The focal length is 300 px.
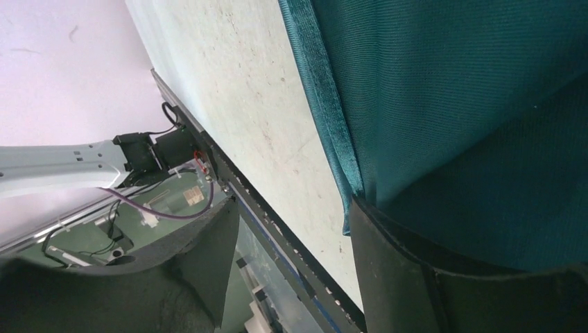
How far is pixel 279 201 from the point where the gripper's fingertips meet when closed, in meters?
0.135

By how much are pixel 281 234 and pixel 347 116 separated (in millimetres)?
226

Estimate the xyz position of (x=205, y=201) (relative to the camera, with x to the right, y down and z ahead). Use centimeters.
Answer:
(-28.8, 11.0, 94.6)

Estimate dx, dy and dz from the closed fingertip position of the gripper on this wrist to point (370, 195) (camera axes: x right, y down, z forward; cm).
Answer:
(3.6, -0.3, -0.9)

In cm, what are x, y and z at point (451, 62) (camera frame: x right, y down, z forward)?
(3.9, -2.6, 7.5)

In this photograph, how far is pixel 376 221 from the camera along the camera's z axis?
0.108 meters

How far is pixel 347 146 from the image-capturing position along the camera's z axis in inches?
5.29

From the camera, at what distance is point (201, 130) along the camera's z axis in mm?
504

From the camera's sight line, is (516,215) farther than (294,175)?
No

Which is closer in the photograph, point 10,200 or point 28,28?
point 28,28

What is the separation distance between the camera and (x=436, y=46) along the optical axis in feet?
0.252

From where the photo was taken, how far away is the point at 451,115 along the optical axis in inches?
3.22

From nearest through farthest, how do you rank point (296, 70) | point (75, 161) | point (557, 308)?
point (557, 308) → point (296, 70) → point (75, 161)

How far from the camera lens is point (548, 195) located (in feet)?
0.238

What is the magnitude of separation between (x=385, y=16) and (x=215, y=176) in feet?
1.561

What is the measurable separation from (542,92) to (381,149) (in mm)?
57

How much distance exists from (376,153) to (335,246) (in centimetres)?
11.1

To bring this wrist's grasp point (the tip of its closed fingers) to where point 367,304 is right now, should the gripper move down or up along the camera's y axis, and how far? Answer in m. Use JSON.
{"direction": "down", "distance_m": 0.035}

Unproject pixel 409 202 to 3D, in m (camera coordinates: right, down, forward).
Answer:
(0.045, 0.014, 0.119)

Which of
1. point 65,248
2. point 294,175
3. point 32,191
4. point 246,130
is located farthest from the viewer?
point 65,248

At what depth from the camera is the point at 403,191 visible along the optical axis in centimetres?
11.8

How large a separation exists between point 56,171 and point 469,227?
0.461 m

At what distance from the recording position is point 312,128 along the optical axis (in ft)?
0.530

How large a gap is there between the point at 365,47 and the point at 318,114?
38 mm

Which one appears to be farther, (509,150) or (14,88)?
(14,88)

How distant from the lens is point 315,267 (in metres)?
0.280

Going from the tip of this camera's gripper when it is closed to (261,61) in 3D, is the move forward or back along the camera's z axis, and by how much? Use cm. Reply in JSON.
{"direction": "forward", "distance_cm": 2.8}
